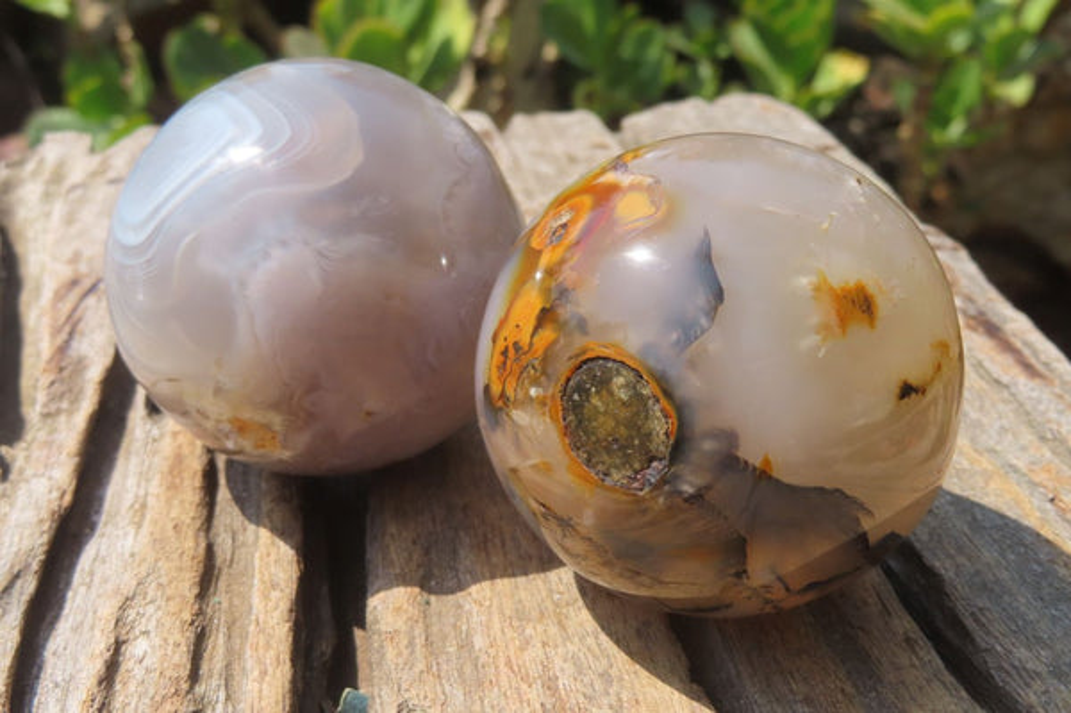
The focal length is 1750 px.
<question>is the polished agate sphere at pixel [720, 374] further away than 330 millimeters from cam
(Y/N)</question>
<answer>N</answer>
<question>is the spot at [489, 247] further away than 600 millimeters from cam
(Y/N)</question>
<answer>N</answer>
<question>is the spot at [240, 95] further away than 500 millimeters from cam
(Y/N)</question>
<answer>N</answer>
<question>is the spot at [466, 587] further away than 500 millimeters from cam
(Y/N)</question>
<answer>N</answer>
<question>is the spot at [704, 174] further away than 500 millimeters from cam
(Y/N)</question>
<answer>N</answer>
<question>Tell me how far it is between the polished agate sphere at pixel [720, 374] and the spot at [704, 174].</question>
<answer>Around 3.0 centimeters.</answer>
